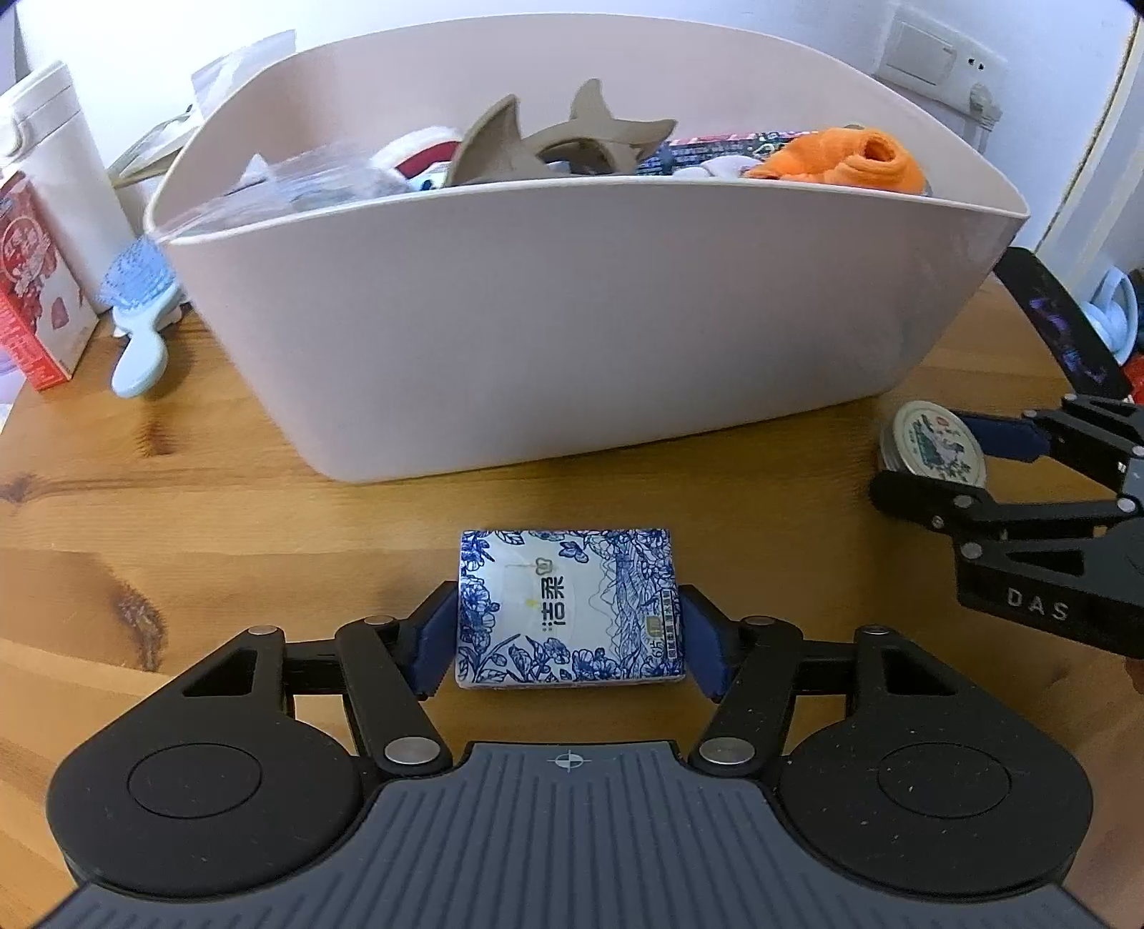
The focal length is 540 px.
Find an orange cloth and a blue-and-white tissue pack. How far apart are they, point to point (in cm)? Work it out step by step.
Orange cloth: at (844, 160), depth: about 12.8 cm
Blue-and-white tissue pack: at (569, 607), depth: about 13.4 cm
Gap in the image plane: about 15.7 cm
Depth gap = 13.4 - 12.8 = 0.6 cm
Total distance = sqrt(gap in the image plane^2 + depth gap^2) = sqrt(15.7^2 + 0.6^2) = 15.7 cm
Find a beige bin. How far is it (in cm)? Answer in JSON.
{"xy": [572, 330], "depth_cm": 11.9}
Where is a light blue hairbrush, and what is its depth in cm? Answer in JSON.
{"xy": [139, 315], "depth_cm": 20.6}
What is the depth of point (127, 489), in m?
0.178
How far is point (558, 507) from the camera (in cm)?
18.5
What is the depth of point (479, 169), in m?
0.133
